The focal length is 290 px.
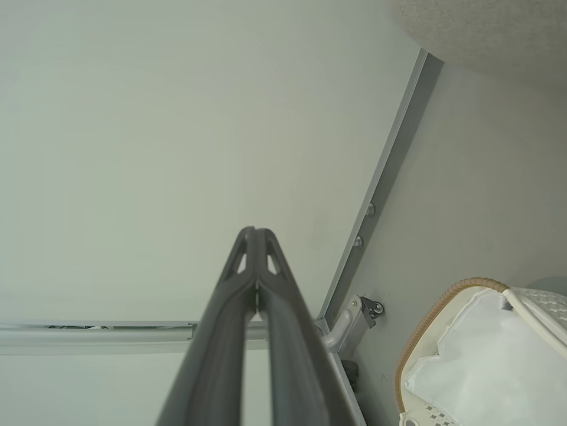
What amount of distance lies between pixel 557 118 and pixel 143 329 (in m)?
1.003

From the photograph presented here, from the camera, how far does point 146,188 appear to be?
625 millimetres

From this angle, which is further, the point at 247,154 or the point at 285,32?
the point at 247,154

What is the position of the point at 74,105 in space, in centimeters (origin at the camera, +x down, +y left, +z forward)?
(-20.9, 40.1, 50.4)

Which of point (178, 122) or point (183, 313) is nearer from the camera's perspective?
point (178, 122)

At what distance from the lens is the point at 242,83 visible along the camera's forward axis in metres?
0.567

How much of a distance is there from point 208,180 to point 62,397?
1.923 ft

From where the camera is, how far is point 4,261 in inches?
24.36

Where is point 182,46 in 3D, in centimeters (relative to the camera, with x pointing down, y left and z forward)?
(-30.8, 18.6, 50.9)

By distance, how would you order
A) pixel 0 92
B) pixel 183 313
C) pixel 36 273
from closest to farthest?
pixel 0 92
pixel 36 273
pixel 183 313

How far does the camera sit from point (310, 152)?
674 millimetres

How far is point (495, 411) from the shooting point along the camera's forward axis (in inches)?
17.28

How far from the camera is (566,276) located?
1.393ft

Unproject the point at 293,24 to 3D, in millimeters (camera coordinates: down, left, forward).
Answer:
(-348, -18, 533)

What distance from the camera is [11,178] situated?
53.1cm

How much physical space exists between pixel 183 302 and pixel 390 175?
68.3cm

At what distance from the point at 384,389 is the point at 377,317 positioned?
0.180 metres

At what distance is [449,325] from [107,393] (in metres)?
0.707

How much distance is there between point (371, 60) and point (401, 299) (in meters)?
0.542

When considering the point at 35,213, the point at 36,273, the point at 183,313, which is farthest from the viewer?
the point at 183,313

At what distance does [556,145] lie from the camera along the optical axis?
44.6 centimetres

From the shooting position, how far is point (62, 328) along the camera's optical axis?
28.33 inches
